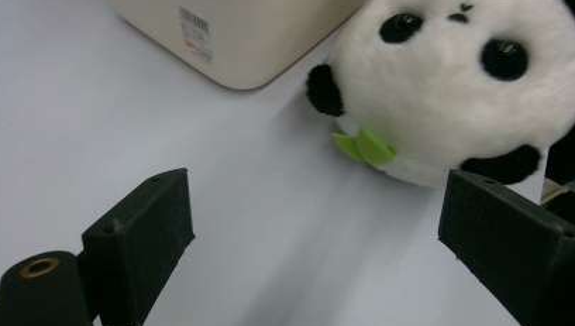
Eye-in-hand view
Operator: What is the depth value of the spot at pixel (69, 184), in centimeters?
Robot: Looks like 19.0 cm.
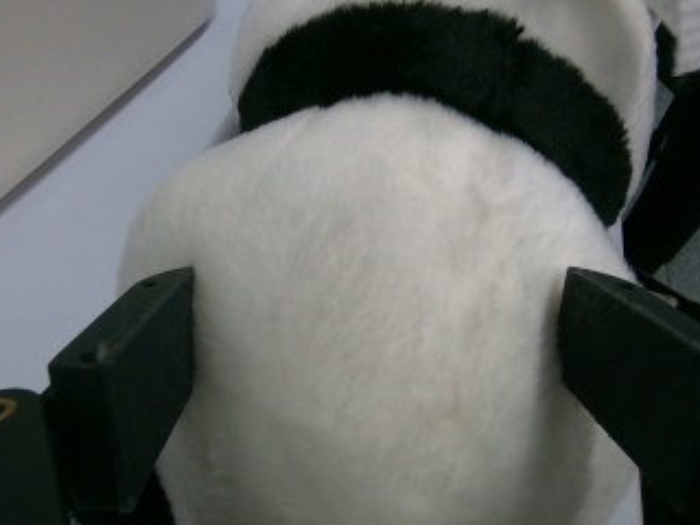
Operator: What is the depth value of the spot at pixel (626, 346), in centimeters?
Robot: Looks like 7.7 cm.
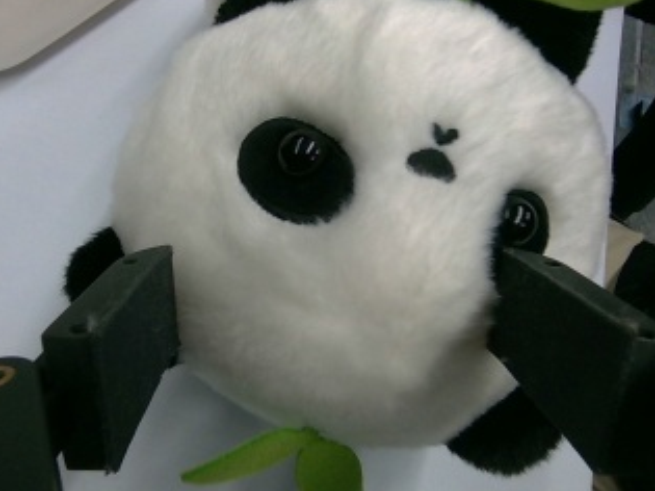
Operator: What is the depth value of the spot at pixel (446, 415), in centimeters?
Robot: Looks like 9.3 cm.
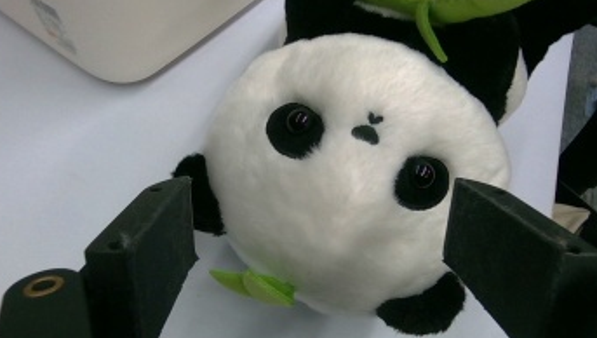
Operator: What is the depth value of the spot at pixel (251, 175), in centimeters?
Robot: Looks like 14.5 cm.
